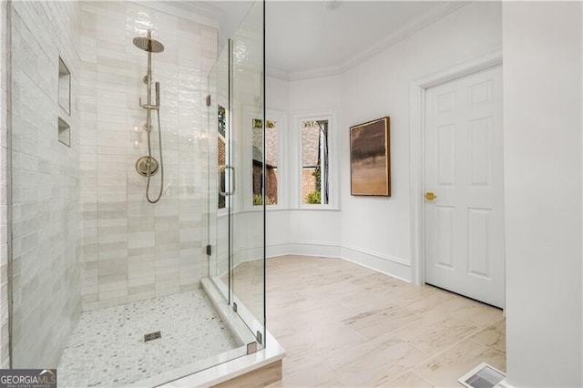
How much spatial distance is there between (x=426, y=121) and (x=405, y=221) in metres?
0.99

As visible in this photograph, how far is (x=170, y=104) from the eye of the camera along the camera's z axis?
86.7 inches

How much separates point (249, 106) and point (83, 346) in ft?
5.61

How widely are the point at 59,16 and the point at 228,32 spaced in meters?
1.20

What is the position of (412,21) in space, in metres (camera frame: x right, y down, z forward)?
(1.14, -1.63, 2.56)

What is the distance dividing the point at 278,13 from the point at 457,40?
1573 mm

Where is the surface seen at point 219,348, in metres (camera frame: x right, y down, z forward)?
(-0.38, 0.83, 1.46)

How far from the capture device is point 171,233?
2.23m

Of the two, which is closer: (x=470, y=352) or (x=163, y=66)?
(x=470, y=352)

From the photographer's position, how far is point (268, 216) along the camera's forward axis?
3.68 metres

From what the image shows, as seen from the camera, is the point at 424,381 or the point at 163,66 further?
the point at 163,66

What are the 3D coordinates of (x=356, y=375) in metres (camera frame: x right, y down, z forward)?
(0.33, 0.92, 1.38)

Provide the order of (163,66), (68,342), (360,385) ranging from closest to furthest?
(360,385) → (68,342) → (163,66)

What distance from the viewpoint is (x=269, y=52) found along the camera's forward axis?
10.4ft

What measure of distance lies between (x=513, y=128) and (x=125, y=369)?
2.16 metres

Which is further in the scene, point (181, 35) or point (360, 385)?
point (181, 35)

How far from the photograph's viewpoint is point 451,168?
7.93 ft

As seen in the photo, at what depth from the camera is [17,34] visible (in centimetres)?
102

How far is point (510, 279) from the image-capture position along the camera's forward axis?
121 centimetres

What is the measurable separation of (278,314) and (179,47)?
2.28m

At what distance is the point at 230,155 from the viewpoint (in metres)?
1.99

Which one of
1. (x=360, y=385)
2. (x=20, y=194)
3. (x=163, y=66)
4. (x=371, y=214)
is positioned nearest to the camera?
(x=20, y=194)

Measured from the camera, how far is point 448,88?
243 cm
